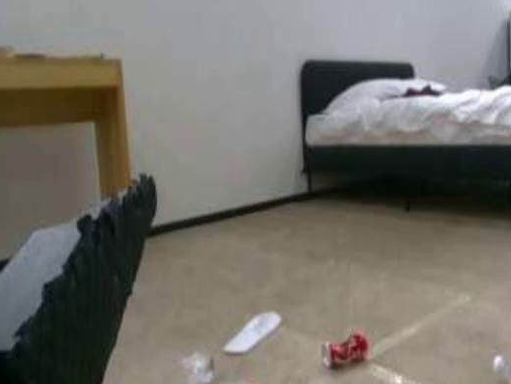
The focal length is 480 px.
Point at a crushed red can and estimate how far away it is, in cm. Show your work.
Location: (352, 350)
Edge pixels: (322, 355), (368, 344)
Span in pixels = √((368 - 322)² + (355 - 344)²) = 47 px
Actual span ≈ 13.0 cm
Distance = focal length × actual span / span in pixels = 480 × 13.0 / 47 = 132.8 cm
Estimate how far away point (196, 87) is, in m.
3.122
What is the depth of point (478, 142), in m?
2.701
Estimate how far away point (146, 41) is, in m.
2.897
